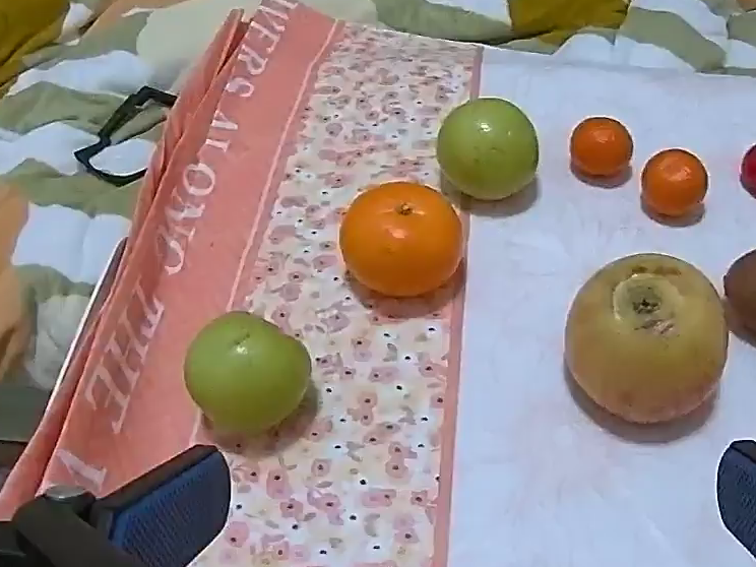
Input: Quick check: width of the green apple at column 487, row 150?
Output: 5.3 centimeters
